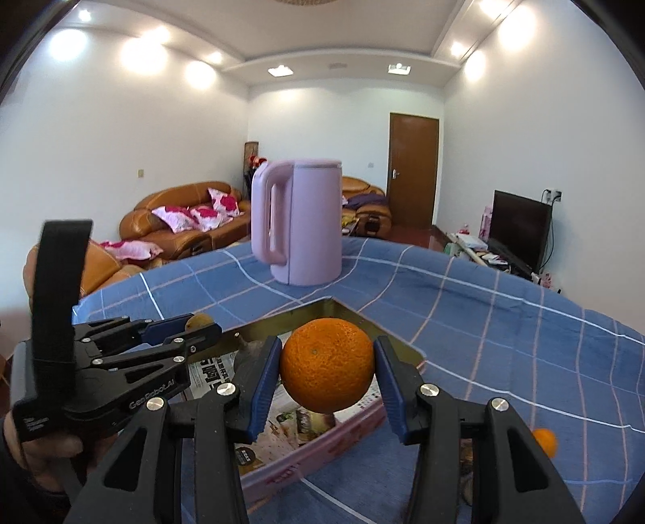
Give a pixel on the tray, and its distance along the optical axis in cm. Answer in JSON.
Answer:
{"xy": [403, 350], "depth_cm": 22.4}

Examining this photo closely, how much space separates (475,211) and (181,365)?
9.939ft

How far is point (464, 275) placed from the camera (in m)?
0.365

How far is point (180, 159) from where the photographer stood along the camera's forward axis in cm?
253.4

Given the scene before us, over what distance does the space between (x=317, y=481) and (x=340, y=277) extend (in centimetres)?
36.3

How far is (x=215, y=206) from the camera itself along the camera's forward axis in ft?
8.862

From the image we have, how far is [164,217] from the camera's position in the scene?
6.366ft

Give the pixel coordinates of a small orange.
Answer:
(544, 441)

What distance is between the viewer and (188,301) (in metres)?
0.350

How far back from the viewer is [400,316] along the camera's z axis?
0.347 meters

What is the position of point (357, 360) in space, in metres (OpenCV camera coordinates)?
(0.014, 0.035, 0.101)

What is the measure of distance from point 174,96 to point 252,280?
10.836 feet

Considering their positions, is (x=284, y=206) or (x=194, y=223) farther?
(x=194, y=223)

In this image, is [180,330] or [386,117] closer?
[180,330]

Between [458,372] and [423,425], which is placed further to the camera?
[458,372]

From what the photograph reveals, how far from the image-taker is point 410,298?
0.383m

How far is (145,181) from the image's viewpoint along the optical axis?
2062mm

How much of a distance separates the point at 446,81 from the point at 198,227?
430.4 cm

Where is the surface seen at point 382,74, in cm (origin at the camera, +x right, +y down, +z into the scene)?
(96.5, -341.9, 305.7)
